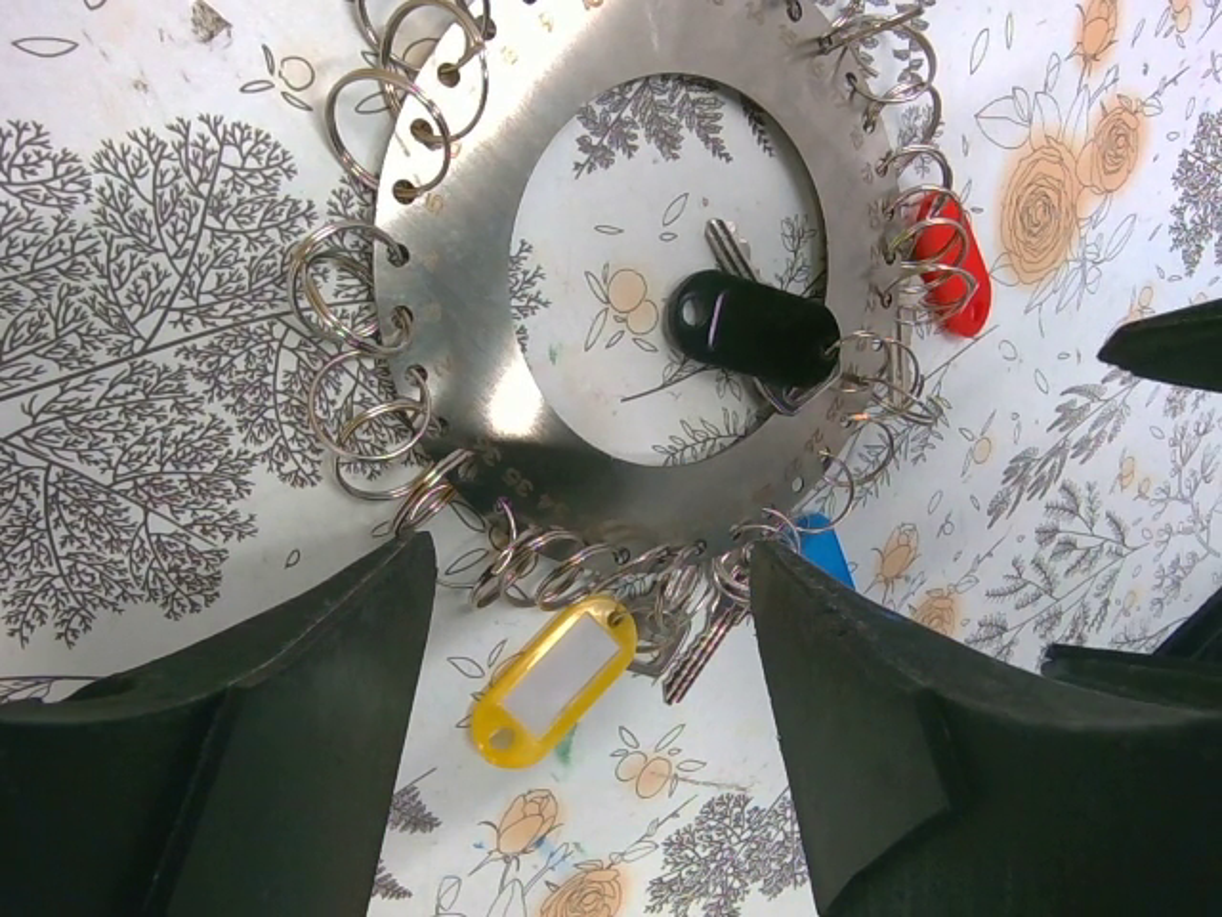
the black key at column 732, row 323, width
Width-wise, the black key at column 732, row 323 comes in at 21 millimetres.

How much does the yellow tag measure along its longest side?
Taking its longest dimension, the yellow tag measures about 48 millimetres.

Of the black key at column 732, row 323 and the red key at column 940, row 243, which lies nearer to the camera?
Comparing the black key at column 732, row 323 and the red key at column 940, row 243, the smaller distance from the camera belongs to the black key.

At what distance from the camera does the yellow tag appear?
Looking through the camera, the yellow tag is about 186 millimetres away.

